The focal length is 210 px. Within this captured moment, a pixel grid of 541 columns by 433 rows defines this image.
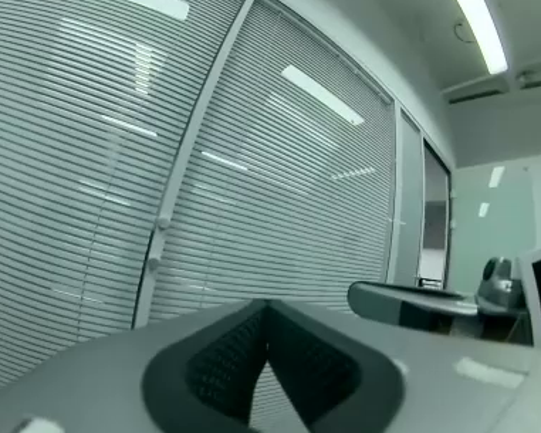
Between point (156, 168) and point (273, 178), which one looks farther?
point (273, 178)

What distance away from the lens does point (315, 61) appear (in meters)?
0.77

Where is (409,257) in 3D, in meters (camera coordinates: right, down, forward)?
(0.786, 0.245, 1.090)

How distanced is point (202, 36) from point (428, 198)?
1655mm

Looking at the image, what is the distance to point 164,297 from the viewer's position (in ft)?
1.64

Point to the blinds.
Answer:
[29, 165]

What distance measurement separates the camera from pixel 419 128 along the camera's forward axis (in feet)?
3.95

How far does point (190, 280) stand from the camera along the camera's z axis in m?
0.54

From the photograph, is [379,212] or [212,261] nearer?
[212,261]

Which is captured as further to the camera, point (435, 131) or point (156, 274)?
point (435, 131)

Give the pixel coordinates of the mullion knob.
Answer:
(162, 223)

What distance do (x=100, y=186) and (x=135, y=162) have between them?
0.344ft

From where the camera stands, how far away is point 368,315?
0.14 meters

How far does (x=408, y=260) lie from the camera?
3.545 feet

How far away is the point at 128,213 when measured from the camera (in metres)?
0.47

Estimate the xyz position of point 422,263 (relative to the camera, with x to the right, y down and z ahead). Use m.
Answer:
(0.977, 0.318, 1.212)

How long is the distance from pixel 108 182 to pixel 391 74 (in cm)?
153.4

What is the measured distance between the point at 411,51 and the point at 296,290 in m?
2.04

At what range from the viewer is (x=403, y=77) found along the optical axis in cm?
116.0
